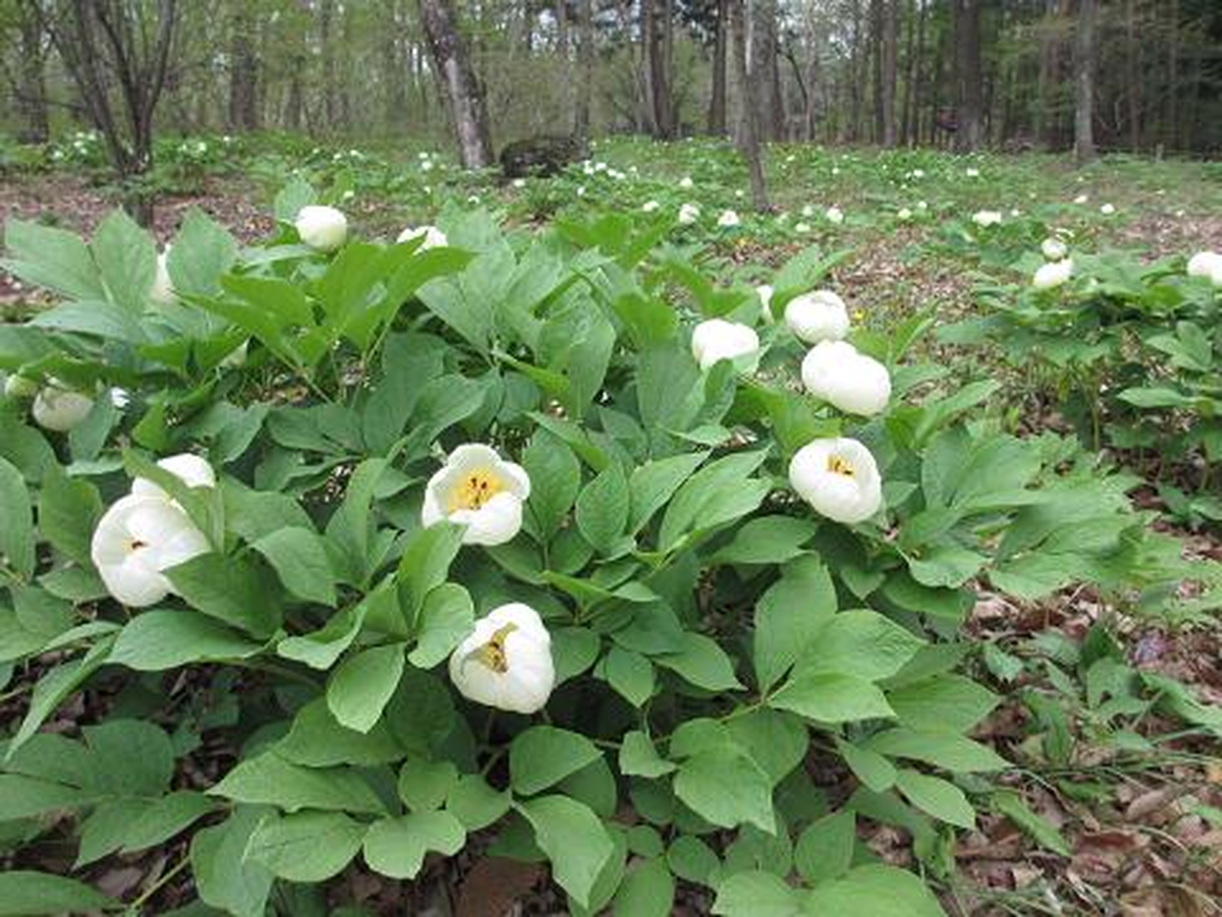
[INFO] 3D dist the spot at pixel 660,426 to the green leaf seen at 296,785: 13 inches
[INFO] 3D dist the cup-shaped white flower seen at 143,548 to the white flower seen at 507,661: 8 inches
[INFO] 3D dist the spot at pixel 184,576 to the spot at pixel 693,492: 11 inches
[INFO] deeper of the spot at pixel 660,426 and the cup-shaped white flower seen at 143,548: the spot at pixel 660,426
